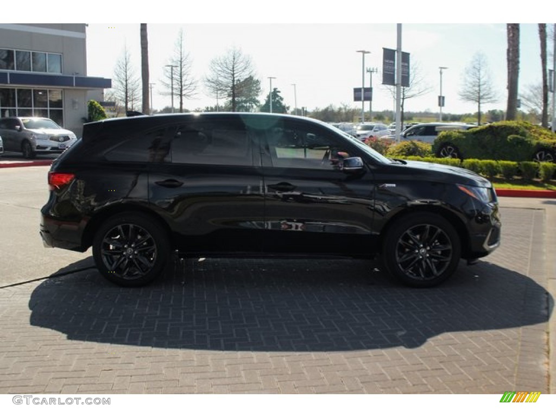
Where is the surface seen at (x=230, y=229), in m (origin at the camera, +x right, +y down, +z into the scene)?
(-0.49, 0.22, 6.14)

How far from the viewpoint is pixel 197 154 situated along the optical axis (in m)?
6.22

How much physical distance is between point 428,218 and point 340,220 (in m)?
0.91

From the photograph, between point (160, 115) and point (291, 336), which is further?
point (160, 115)

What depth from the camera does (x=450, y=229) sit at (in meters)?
6.16

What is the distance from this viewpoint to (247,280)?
6570 mm

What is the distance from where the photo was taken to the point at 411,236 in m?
6.15

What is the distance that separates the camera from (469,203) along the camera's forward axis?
6180mm

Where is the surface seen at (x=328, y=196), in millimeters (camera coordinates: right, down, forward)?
(520, -125, 6082)

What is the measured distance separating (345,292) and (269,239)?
0.95 metres

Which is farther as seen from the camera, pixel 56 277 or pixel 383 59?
pixel 383 59

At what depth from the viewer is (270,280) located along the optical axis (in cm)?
656

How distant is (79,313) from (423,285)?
11.3ft

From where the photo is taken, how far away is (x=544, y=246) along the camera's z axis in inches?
336

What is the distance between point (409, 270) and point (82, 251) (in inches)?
137

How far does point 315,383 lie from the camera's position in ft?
13.0

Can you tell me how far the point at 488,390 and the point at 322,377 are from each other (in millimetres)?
1087

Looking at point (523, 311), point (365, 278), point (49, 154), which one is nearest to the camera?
point (523, 311)

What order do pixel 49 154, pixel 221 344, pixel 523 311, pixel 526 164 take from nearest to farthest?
pixel 221 344, pixel 523 311, pixel 526 164, pixel 49 154

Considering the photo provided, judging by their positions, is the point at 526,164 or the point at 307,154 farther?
the point at 526,164

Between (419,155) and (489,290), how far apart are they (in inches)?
505

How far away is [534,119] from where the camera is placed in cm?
6097

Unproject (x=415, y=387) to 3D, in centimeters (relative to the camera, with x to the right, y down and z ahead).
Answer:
(90, 118, 390)
